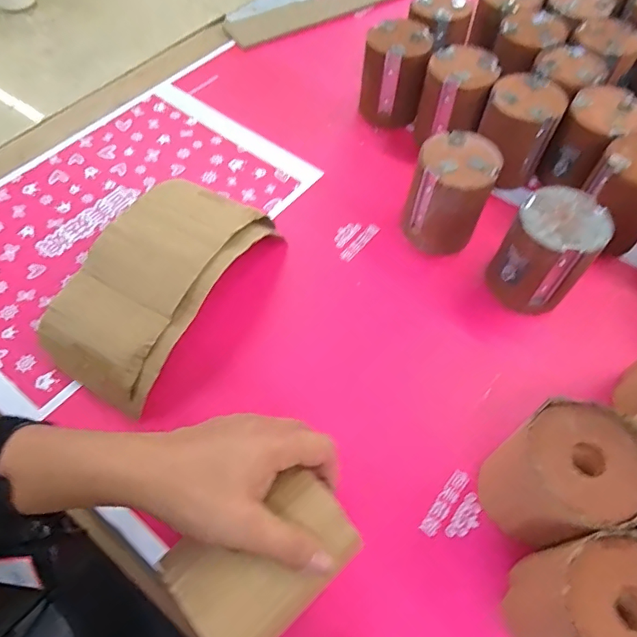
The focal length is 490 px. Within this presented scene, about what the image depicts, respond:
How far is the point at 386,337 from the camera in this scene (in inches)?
19.88

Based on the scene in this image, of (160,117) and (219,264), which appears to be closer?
(219,264)

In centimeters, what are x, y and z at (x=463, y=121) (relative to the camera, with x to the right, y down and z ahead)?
(16.6, -22.5, 56.1)

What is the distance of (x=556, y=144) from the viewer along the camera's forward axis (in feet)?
1.802

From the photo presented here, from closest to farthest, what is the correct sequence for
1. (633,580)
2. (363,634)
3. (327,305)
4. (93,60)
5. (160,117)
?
(633,580) → (363,634) → (327,305) → (160,117) → (93,60)

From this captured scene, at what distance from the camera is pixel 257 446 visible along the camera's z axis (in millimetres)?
307

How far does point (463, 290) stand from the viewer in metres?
0.521

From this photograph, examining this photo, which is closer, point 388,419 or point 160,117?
point 388,419

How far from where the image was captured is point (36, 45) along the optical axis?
2.330 feet

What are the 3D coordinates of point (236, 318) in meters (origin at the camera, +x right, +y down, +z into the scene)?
(-0.082, 0.000, 0.488)

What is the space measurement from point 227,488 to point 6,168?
0.518 meters

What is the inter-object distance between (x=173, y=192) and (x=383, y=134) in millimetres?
294

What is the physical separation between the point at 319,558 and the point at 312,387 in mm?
189

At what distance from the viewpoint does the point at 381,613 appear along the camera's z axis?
1.209 ft

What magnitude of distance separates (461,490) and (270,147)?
0.457 m

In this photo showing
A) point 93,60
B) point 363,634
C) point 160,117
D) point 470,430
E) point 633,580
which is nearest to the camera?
point 633,580

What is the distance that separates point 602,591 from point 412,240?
359mm

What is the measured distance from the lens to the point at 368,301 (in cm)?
52.0

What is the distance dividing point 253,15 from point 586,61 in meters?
0.501

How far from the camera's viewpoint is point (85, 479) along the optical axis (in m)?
0.272

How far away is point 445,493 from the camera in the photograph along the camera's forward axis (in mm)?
409

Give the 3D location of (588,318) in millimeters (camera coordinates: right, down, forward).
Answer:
(271, 0, 493)

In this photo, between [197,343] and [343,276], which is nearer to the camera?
[197,343]
